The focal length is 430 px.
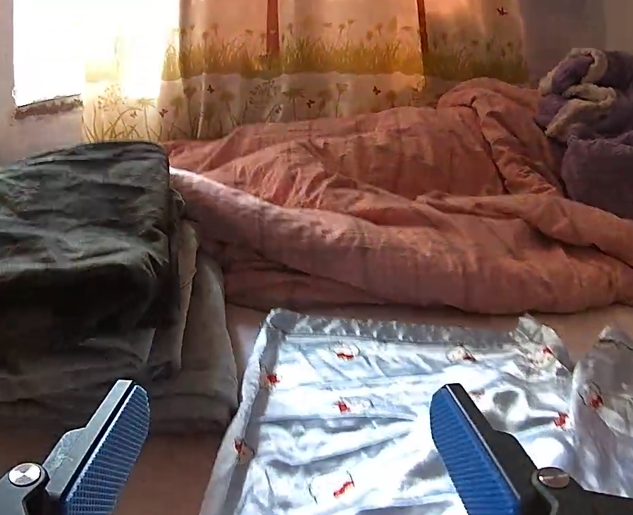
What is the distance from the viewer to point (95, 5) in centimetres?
106.0

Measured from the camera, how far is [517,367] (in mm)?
348

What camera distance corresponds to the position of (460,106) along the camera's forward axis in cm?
98.3

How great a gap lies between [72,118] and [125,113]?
0.219 metres

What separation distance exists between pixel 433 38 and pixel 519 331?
119.2cm

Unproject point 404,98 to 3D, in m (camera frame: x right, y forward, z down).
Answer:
(0.283, 1.283, -0.500)

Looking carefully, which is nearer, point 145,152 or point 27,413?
point 27,413

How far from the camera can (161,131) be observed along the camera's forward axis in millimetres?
1216

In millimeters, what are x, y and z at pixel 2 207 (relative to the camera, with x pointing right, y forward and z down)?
(-295, 329, -50)

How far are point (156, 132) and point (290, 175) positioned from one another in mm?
749

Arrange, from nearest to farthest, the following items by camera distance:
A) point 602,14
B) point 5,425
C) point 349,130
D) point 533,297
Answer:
point 5,425 < point 533,297 < point 349,130 < point 602,14

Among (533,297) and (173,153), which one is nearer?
(533,297)

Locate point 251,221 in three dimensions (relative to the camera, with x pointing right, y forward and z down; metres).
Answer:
(-0.075, 0.499, -0.042)

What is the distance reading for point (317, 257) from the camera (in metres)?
0.487

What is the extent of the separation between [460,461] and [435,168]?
771 mm

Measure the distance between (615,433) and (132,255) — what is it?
38.7 centimetres

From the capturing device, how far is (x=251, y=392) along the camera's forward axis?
32.2 cm

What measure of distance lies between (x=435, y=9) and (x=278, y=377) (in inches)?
53.28

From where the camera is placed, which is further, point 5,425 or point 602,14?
point 602,14

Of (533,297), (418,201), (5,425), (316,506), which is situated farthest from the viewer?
(418,201)

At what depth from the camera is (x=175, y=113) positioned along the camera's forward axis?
121.4 cm

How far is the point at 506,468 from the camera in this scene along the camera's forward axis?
74 millimetres

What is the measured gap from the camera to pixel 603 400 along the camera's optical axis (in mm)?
296
